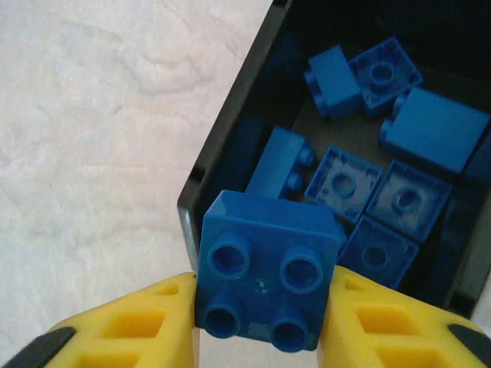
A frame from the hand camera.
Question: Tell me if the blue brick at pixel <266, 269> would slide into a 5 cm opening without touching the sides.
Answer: Yes.

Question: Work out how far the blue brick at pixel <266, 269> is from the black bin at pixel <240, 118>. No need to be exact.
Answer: Best guess: 0.09 m.

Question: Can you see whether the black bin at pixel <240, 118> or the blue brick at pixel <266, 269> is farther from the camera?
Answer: I'd go with the black bin.

